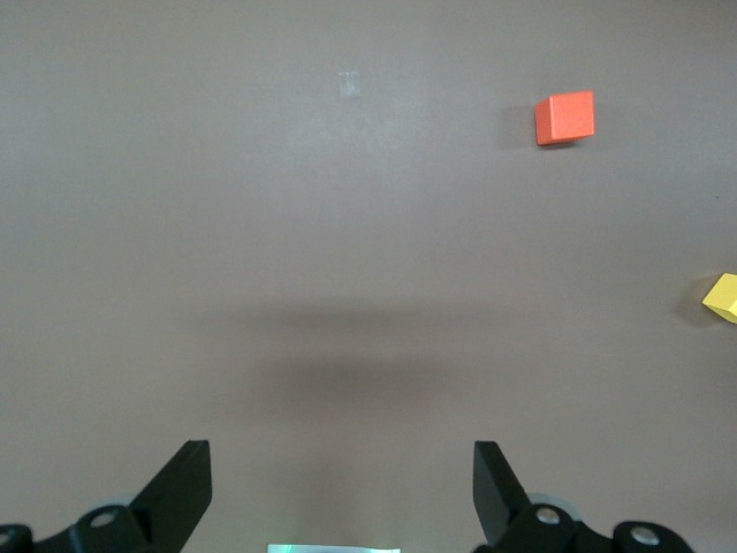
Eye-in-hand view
[request] For the orange cube at <564, 119> and the point at <195, 493>, whose distance to the camera is larger?
[reply] The orange cube at <564, 119>.
[request] depth of the point at <108, 393>
[reply] Approx. 61.1 cm.
[request] Checking: how far is the point at <712, 436> from my camera right now?
[reply] Approx. 62.9 cm.
[request] Looking at this photo, what's the depth of the point at <357, 290>?
[reply] Approx. 58.8 cm.
[request] How far off is the point at <28, 391> from whoever took this picture?
[reply] Approx. 60.9 cm.
